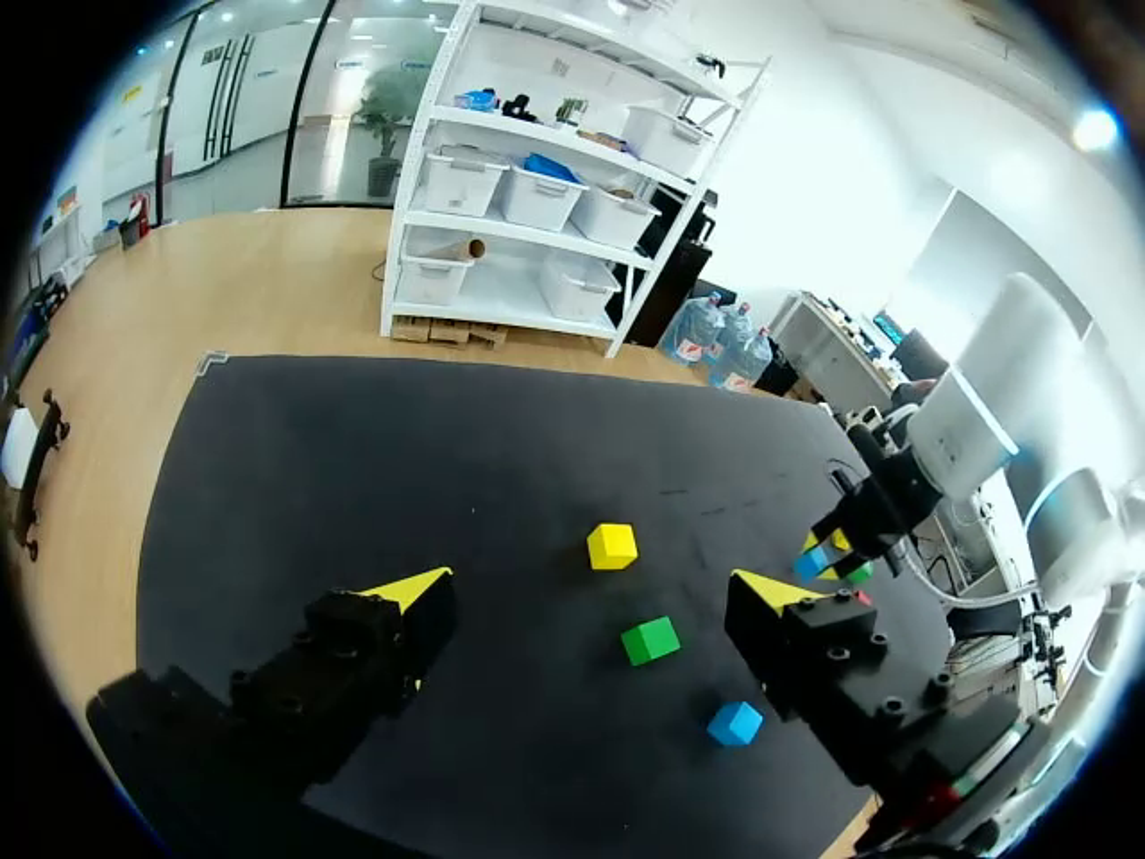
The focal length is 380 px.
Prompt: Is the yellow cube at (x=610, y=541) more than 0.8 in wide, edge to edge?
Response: Yes

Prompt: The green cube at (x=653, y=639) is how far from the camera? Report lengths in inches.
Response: 10

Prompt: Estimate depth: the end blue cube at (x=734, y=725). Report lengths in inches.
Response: 9

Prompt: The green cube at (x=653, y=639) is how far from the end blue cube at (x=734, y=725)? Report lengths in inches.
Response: 4

